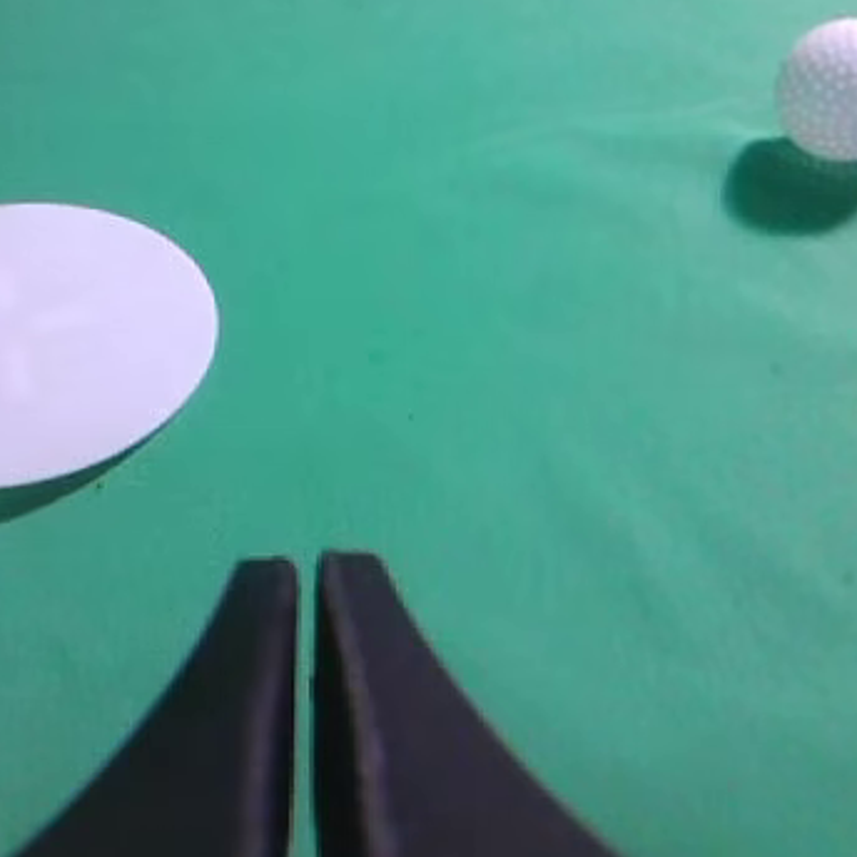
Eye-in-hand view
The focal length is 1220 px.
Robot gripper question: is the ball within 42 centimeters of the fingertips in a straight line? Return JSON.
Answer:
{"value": true}
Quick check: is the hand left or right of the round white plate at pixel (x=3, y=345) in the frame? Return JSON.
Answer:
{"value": "right"}
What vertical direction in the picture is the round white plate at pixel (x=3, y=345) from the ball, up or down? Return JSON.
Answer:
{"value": "down"}
